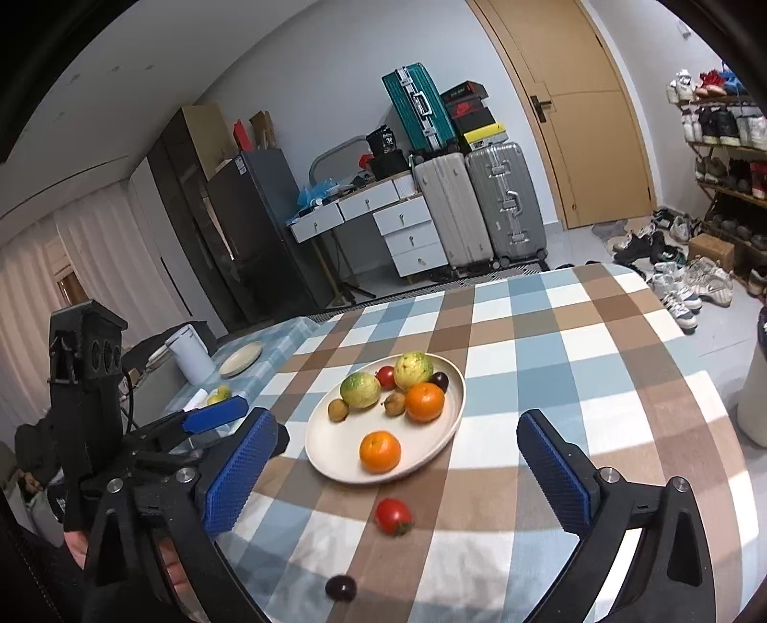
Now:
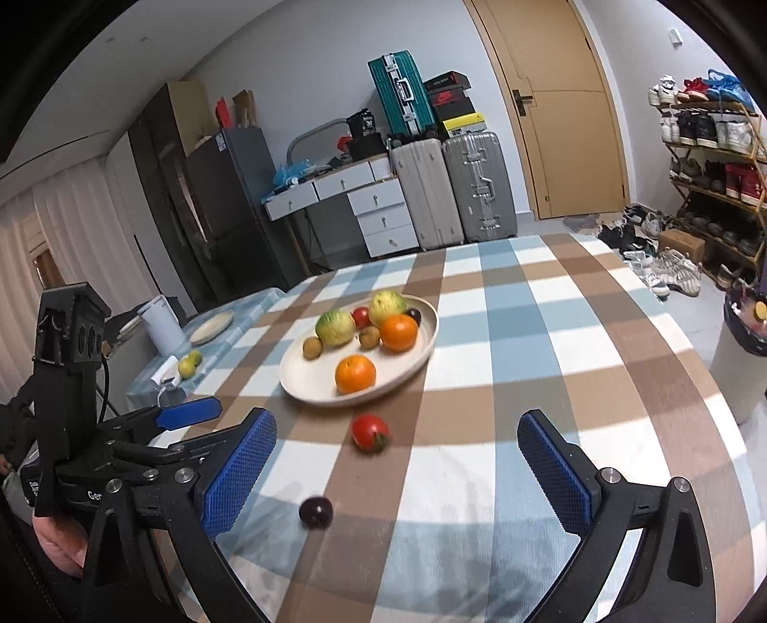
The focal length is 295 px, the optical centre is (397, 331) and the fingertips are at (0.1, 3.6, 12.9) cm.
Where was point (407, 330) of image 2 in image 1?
[432, 402]
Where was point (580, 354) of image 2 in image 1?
[610, 430]
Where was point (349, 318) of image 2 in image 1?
[374, 382]
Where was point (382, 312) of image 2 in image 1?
[407, 378]
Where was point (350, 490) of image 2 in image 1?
[373, 568]
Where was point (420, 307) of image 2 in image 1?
[447, 370]
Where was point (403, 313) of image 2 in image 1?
[429, 379]
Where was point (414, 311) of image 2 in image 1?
[441, 375]
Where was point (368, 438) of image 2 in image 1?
[391, 524]
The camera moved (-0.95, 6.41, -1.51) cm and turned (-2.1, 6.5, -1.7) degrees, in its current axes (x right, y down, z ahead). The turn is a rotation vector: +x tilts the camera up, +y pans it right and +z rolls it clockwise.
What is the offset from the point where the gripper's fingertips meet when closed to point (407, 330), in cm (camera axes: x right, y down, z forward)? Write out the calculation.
In image 1: (432, 402)
Lens distortion: small
With the camera's turn undone = (432, 402) rotated by (2.1, -6.5, 1.7) degrees = (396, 391)
Shift in y = 391 − 330 = 61 px
Pixels from centre = 391 − 331 = 60 px
Depth = (focal length × move down − pixels from centre × move ahead) ÷ shift = (295 × 6.41 − 60 × (-1.51)) ÷ 61 = (1890.95 − (-90.6)) ÷ 61 = 1981.55 ÷ 61 = 32.5 cm
Right of the camera = (x − centre x) × depth ÷ focal length = (407 − 397) × 32.5 ÷ 295 = 1.1 cm
Down from the camera = (y − centre y) × depth ÷ focal length = (330 − 331) × 32.5 ÷ 295 = -0.1 cm
From the fingertips = (right, down, depth) − fingertips = (1.1, -0.1, 32.5) − (0.1, 3.6, 12.9) = (1.0, -3.7, 19.6) cm
Between the fingers? no
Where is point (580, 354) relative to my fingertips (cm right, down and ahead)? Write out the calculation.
In image 1: (610, 430)
Lens distortion: too large to triangulate
Estimated depth ≈ 24.4 cm
Right of the camera ≈ 17.7 cm
Down from the camera ≈ 2.2 cm
From the fingertips = (right, down, depth) − fingertips = (17.7, 2.2, 24.4) − (0.1, 3.6, 12.9) = (17.6, -1.4, 11.5) cm
Between the fingers? no
